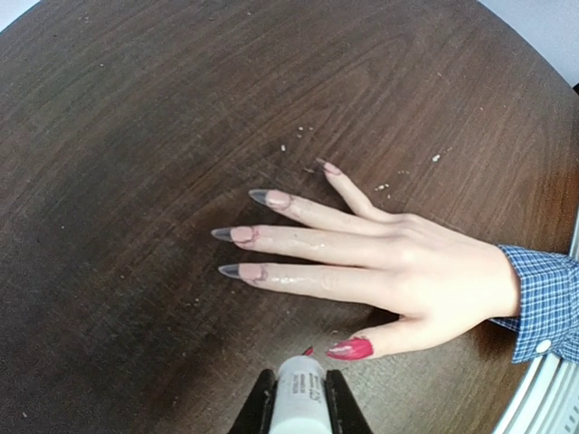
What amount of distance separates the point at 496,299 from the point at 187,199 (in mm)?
211

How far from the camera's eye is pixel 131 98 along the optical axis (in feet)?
0.677

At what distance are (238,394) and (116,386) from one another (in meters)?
0.081

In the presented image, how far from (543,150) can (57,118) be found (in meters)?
0.487

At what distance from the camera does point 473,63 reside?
0.279 meters

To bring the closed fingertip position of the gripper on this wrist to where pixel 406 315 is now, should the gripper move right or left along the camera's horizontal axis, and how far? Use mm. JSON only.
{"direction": "right", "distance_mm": 61}

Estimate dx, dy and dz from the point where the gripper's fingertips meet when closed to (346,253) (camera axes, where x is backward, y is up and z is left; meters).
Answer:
(-0.070, 0.038, -0.025)

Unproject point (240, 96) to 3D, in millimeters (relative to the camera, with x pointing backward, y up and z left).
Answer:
(-218, 100, 44)

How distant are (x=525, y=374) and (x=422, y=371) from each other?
11.2 centimetres

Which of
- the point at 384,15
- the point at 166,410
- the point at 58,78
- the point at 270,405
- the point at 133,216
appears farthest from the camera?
the point at 384,15

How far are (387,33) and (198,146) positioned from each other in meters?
0.229

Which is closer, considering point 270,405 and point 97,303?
point 270,405

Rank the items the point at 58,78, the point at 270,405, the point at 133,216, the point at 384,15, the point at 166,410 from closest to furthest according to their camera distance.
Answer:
the point at 270,405, the point at 166,410, the point at 133,216, the point at 58,78, the point at 384,15

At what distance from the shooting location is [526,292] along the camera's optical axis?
15.7 centimetres

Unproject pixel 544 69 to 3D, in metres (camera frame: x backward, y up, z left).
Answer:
(-0.318, 0.240, -0.378)

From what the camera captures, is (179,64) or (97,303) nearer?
(97,303)

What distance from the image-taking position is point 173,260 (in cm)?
18.0

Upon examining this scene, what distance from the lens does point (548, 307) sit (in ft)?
0.509

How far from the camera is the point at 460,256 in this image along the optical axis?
169 mm

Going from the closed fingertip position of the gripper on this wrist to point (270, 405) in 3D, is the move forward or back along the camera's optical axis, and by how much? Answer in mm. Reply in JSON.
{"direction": "back", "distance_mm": 21}

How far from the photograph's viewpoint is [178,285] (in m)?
0.177

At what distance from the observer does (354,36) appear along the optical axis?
0.841ft

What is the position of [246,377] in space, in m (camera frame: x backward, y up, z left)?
(-0.168, -0.092, 0.031)

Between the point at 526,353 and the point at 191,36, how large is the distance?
377 millimetres

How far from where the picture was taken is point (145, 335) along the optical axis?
165 millimetres

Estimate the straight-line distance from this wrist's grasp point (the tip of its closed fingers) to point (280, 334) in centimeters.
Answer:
8.6

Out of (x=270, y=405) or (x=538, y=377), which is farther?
(x=538, y=377)
